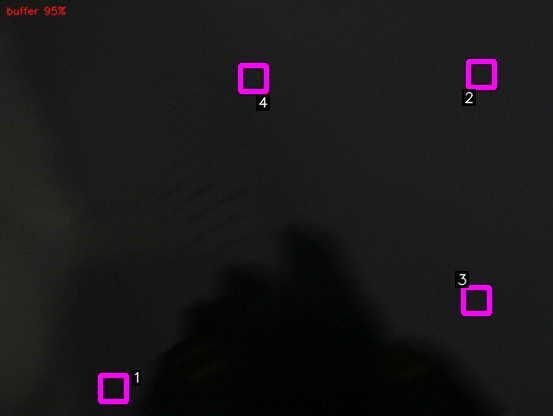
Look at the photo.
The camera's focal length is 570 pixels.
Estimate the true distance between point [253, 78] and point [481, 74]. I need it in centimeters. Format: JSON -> {"answer_cm": 12.5}
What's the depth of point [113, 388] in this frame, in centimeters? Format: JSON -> {"answer_cm": 21.3}
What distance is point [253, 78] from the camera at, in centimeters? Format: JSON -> {"answer_cm": 28.5}
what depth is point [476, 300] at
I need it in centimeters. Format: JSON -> {"answer_cm": 25.9}
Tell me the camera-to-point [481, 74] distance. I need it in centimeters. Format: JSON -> {"answer_cm": 31.8}
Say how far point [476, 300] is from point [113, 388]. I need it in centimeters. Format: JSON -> {"answer_cm": 16.2}
